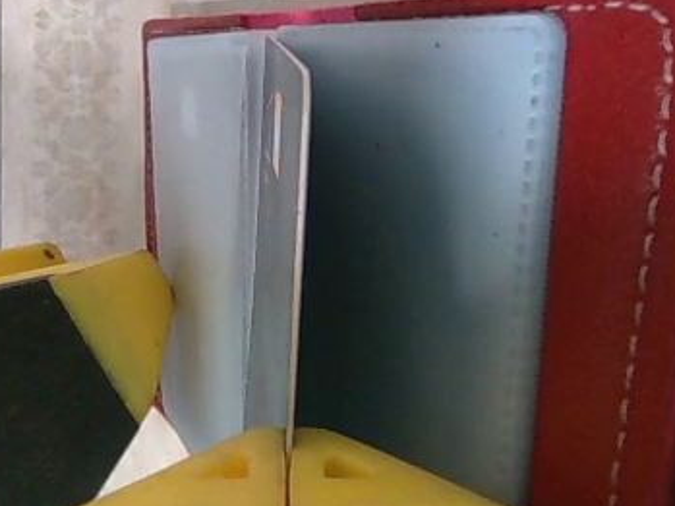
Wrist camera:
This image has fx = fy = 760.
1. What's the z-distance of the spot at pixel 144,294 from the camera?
Maybe 16.7cm.
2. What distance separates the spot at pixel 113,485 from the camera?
The depth is 26.9cm.
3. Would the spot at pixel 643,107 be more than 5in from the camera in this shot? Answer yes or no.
No
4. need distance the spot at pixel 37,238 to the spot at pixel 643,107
They're about 38.3cm apart.
